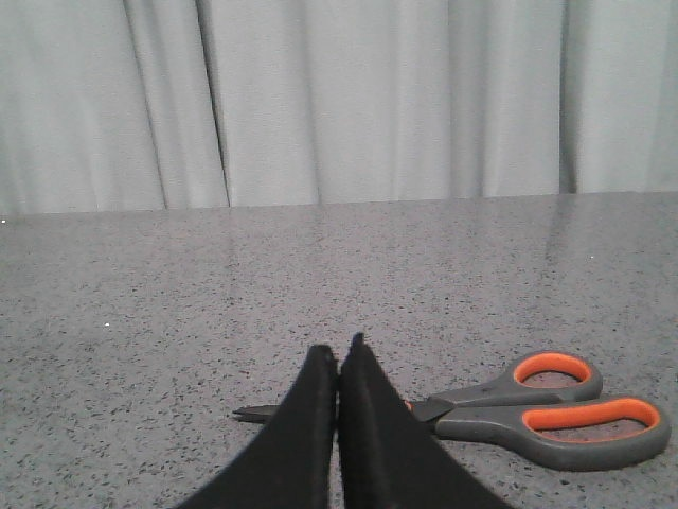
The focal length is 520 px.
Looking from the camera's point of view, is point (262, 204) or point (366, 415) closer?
point (366, 415)

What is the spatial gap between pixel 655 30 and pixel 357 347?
2.001 feet

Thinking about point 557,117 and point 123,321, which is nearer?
point 123,321

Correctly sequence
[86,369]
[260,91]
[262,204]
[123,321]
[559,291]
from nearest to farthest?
1. [86,369]
2. [123,321]
3. [559,291]
4. [260,91]
5. [262,204]

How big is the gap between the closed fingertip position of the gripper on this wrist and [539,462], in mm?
153

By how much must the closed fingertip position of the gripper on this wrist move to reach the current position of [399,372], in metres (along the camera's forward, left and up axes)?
(0.175, -0.034, -0.045)

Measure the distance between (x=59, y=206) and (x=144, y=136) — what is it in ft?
0.433

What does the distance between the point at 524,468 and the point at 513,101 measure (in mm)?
443

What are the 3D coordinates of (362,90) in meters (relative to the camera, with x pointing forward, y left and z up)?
(0.583, -0.026, 0.159)

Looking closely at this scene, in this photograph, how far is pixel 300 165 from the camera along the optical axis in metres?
0.593

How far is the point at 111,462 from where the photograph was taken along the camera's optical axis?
0.231 meters

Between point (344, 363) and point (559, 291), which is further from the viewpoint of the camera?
point (559, 291)

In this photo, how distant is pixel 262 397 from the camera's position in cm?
27.3

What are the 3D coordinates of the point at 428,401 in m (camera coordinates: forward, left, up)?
(0.255, -0.043, -0.082)

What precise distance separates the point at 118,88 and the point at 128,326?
1.036 feet

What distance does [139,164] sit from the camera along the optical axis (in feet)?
1.919

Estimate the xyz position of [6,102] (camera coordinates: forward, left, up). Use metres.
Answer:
(0.562, 0.355, 0.140)

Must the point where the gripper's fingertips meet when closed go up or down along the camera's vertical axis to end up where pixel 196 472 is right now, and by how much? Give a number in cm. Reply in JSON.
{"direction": "down", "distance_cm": 6.9}

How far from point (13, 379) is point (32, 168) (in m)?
0.367

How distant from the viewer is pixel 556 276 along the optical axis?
0.408 metres

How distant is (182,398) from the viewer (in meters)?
0.273

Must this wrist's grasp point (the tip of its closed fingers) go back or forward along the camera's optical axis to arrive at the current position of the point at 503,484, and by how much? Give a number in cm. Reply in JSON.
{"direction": "forward", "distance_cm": 10.2}

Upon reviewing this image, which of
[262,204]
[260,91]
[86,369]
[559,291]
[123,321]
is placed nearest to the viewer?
[86,369]

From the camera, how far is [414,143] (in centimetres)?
58.6

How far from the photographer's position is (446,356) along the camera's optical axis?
0.305m

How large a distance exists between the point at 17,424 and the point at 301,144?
15.65 inches

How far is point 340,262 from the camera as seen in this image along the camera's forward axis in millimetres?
443
